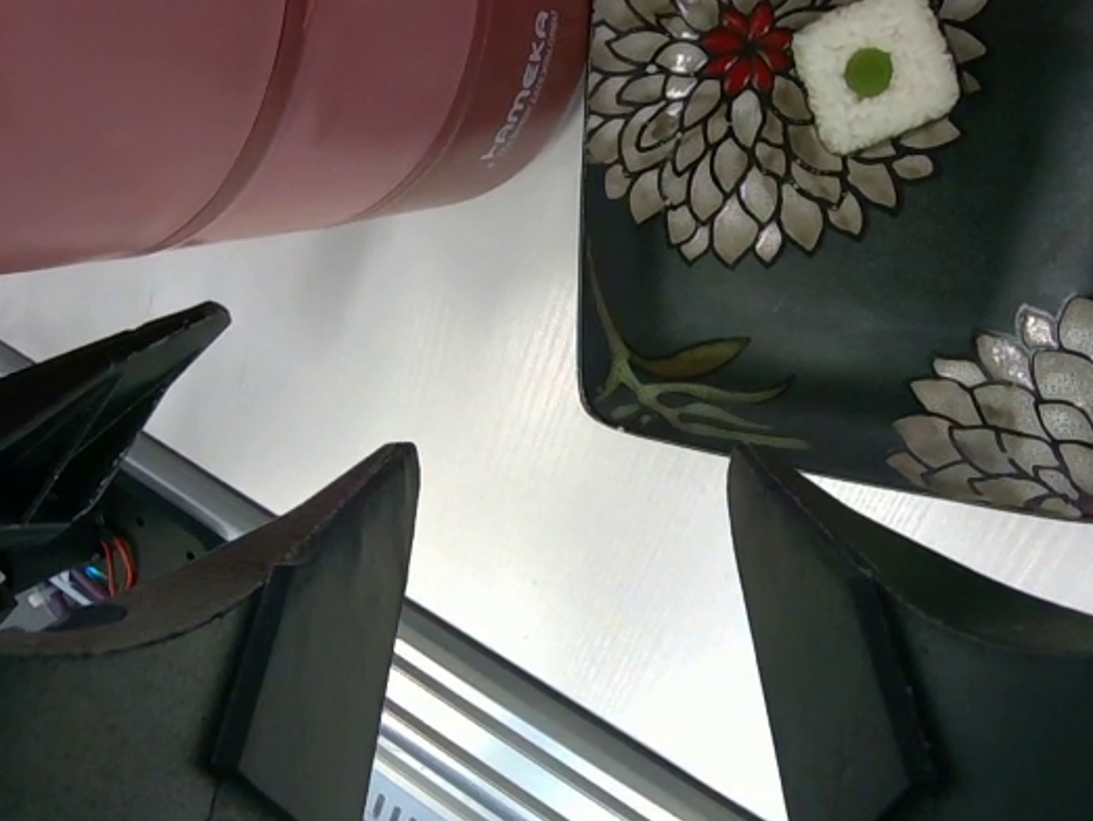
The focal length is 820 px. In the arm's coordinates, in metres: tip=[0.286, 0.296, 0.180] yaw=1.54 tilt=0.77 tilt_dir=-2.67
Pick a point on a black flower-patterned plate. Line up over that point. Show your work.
Black flower-patterned plate: pixel (964, 311)
Spot straight below the gripper: (763, 324)
Error right in the image ≈ 0.064 m
Error up in the image ≈ 0.008 m
Image right, in the arm's axes = (cos(yaw), sin(yaw)) = (cos(1.54), sin(1.54)) = (0.031, 1.000)
Image up, in the arm's axes = (-sin(yaw), cos(yaw)) = (-1.000, 0.031)
Move = error right × image right + error up × image up = 0.064 × (0.031, 1.000) + 0.008 × (-1.000, 0.031) = (-0.006, 0.064) m
New position = tip + move = (0.286, 0.296) + (-0.006, 0.064) = (0.280, 0.360) m
Length of the move = √((-0.006)² + 0.064²) = 0.064 m
Lined up to begin with (within 0.02 m)? 0.064 ≥ 0.02, so no
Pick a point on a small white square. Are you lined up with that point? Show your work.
Small white square: pixel (890, 32)
Spot straight below the gripper: (763, 324)
Error right in the image ≈ 0.038 m
Error up in the image ≈ 0.090 m
Image right, in the arm's axes = (cos(yaw), sin(yaw)) = (cos(1.54), sin(1.54)) = (0.031, 1.000)
Image up, in the arm's axes = (-sin(yaw), cos(yaw)) = (-1.000, 0.031)
Move = error right × image right + error up × image up = 0.038 × (0.031, 1.000) + 0.090 × (-1.000, 0.031) = (-0.089, 0.041) m
New position = tip + move = (0.286, 0.296) + (-0.089, 0.041) = (0.197, 0.337) m
Length of the move = √((-0.089)² + 0.041²) = 0.098 m
Lined up (within 0.02 m)? 0.098 ≥ 0.02, so no
